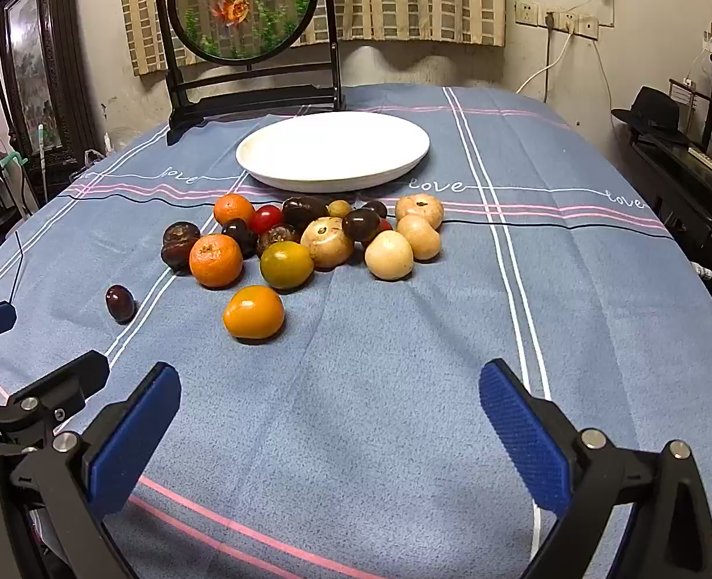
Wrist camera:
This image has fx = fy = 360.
> What distance is there between the surface at <418, 501> and the surface at <615, 156> in mm?
approx 1545 millimeters
> What distance is there between the surface at <169, 48> and the surface at <578, 89> in mm?
approx 1331 millimeters
> What distance is there between the surface at <440, 278> and the surface at <191, 338> in mm?
approx 199 millimeters
> From where this photo was taken, how far away is the surface at <615, 156> in mm?
The surface at <615, 156> sits about 1116 millimeters away.
> Depth to the surface at <418, 501>, please. Give it in mm.
159 millimeters or so.
> How far back from the lens is the surface at <191, 338> in mm?
248 millimeters.
> Can you tell if the surface at <472, 540> is closer to the camera than the surface at <169, 48>?
Yes
> Order the surface at <578, 89> and the surface at <440, 278> by distance to the camera: which is closest?
Closer: the surface at <440, 278>
